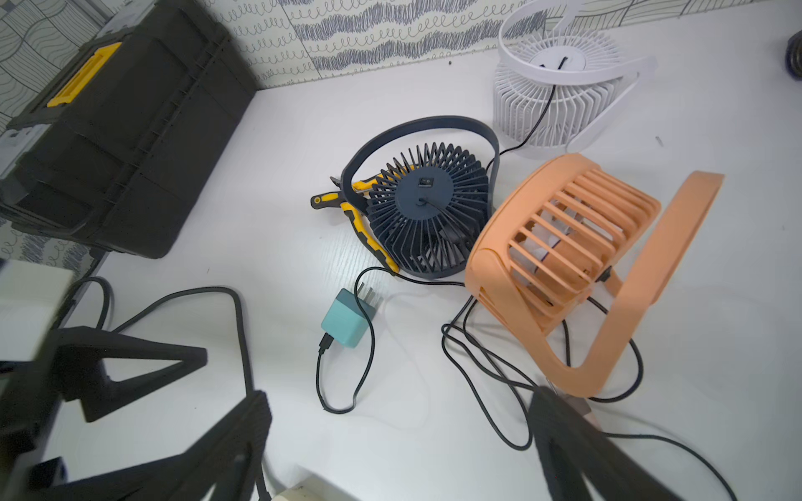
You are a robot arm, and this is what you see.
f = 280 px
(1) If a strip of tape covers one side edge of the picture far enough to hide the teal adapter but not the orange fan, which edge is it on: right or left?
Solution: left
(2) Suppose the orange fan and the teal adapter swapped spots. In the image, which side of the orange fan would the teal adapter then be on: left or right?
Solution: right
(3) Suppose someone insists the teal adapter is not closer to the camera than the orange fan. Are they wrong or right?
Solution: right
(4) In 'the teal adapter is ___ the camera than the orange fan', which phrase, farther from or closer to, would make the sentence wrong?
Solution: closer to
